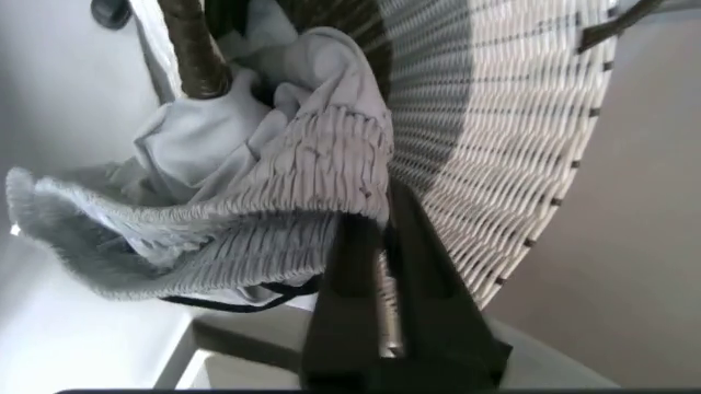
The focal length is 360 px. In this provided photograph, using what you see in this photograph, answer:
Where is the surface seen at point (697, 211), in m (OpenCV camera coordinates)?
(0.620, 0.025, 0.620)

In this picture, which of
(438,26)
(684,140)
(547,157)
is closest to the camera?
(547,157)

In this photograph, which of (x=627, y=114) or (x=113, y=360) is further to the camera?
(x=627, y=114)

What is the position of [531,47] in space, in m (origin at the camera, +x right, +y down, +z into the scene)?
(0.176, -0.143, 0.336)

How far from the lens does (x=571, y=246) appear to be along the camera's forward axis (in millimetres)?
735

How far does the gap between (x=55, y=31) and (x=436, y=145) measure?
0.51 meters

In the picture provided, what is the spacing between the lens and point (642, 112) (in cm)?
74.2

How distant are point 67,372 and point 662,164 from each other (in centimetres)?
109.5

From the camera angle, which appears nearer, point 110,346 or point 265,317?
point 110,346

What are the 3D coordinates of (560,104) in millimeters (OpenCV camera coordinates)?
(191, -84, 317)

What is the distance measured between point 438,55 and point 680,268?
0.58 m

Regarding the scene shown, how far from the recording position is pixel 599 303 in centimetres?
66.4

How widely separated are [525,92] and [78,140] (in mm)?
566

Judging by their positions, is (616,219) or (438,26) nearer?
(438,26)

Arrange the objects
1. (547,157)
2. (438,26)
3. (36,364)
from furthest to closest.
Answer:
(36,364) > (438,26) > (547,157)

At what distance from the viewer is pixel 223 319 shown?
0.62m

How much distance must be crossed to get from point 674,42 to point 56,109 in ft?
3.77

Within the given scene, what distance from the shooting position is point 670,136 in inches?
27.23

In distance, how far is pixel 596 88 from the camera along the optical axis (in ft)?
0.96

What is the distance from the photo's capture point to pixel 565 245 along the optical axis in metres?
0.74

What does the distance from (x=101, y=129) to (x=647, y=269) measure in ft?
3.05

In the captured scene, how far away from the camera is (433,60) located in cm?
44.3

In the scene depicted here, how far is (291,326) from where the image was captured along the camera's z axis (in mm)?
689
